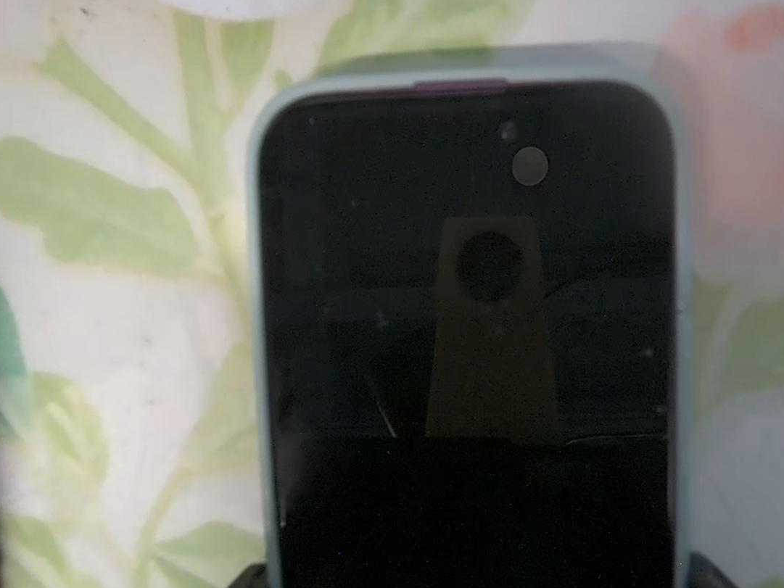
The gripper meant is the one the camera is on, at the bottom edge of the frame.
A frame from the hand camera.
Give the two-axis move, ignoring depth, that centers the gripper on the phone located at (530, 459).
1.1 cm to the right / 2.9 cm up
